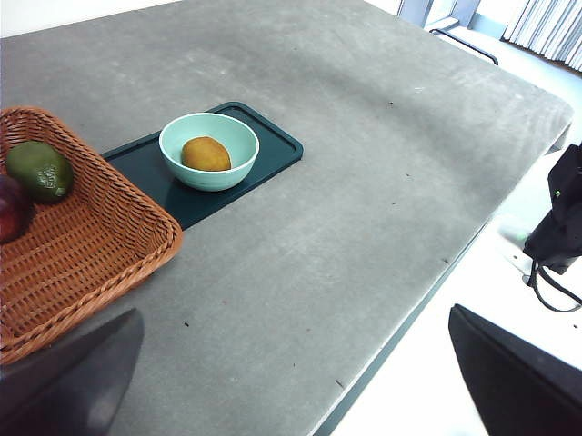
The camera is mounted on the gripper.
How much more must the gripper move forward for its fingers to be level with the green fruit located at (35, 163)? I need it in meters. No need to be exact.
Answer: About 0.32 m
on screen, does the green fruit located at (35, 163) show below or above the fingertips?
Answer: Above
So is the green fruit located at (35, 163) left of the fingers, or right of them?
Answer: Left
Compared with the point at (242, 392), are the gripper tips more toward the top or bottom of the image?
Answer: Top
